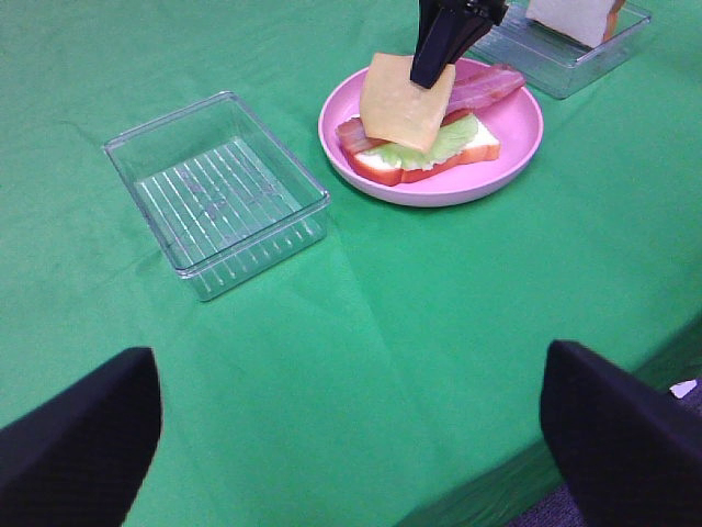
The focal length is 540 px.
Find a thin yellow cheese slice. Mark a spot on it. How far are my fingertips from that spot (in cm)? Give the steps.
Where the fingertips would meet: pixel (348, 382), depth ≈ 12.1 cm
Thin yellow cheese slice: pixel (403, 112), depth ≈ 48.2 cm
Forward = object depth - fingertip depth = 48.2 - 12.1 = 36.1 cm
Right of the fingertips ≈ 4.8 cm
Down from the fingertips ≈ -14.5 cm
Distance = √(forward² + right² + down²) = √(36.1² + 4.8² + (-14.5)²) = 39.2 cm
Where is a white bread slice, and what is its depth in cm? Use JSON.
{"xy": [588, 21], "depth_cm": 60.8}
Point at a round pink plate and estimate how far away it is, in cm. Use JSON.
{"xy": [516, 120], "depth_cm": 53.3}
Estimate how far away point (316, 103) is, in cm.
59.9
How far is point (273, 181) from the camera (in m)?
0.519
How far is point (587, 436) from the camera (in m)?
0.102
